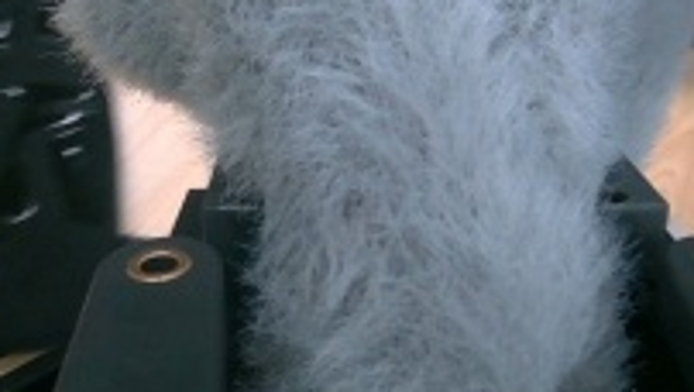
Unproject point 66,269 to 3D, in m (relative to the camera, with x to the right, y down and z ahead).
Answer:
(-0.113, 0.029, 0.302)

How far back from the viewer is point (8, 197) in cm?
30.8

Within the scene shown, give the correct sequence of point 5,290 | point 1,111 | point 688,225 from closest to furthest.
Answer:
point 5,290, point 1,111, point 688,225

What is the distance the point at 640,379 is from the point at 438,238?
0.027m

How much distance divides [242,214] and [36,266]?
0.803 feet

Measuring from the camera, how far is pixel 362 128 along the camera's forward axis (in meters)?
0.078

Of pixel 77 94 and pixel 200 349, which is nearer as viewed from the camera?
pixel 200 349

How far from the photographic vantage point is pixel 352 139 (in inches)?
3.07

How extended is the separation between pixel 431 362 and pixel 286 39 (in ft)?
0.121

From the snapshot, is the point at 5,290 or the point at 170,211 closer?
the point at 5,290

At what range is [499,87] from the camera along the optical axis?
0.262 ft

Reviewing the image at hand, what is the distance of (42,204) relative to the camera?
0.308 meters

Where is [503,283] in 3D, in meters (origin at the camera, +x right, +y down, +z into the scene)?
(0.016, 0.009, 0.077)

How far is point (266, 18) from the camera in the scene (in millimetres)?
79

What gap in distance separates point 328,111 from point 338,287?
0.018 metres

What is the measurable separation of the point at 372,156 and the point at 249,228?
17mm

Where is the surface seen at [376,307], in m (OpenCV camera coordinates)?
(0.003, 0.011, 0.078)

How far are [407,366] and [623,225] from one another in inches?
1.16

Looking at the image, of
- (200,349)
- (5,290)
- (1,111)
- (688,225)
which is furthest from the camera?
(688,225)

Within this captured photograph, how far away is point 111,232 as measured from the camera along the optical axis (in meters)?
0.318

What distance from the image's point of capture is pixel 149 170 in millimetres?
345

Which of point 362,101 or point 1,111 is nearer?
point 362,101

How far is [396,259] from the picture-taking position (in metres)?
0.078
